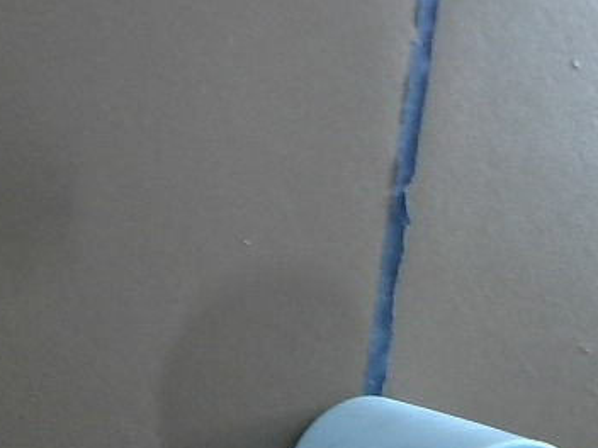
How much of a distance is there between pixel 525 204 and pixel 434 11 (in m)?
0.090

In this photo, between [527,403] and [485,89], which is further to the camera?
[527,403]

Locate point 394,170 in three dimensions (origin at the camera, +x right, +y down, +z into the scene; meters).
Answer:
(0.036, -0.020, 0.293)

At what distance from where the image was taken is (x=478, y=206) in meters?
0.311

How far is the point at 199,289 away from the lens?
264 mm

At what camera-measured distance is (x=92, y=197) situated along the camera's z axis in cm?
24.6

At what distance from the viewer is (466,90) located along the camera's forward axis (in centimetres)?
30.4

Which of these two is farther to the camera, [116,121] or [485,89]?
[485,89]

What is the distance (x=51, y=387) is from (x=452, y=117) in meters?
0.170

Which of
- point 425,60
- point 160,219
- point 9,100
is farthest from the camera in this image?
point 425,60

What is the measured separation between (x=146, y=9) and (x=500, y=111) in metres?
0.146

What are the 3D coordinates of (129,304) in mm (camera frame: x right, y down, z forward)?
(-53, 25, 254)

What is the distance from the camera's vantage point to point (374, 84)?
285 millimetres

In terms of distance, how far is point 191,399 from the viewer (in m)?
0.266

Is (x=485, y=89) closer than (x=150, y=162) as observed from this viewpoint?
No

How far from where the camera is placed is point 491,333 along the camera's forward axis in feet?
1.052

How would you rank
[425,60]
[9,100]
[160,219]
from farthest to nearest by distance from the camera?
[425,60], [160,219], [9,100]

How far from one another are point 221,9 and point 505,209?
0.141 m

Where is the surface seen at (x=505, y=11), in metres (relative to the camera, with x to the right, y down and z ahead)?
(0.083, -0.086, 0.309)

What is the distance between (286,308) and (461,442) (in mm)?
81

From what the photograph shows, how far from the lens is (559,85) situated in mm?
325

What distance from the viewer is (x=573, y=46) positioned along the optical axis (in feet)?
1.071

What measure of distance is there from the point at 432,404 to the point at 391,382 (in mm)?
22
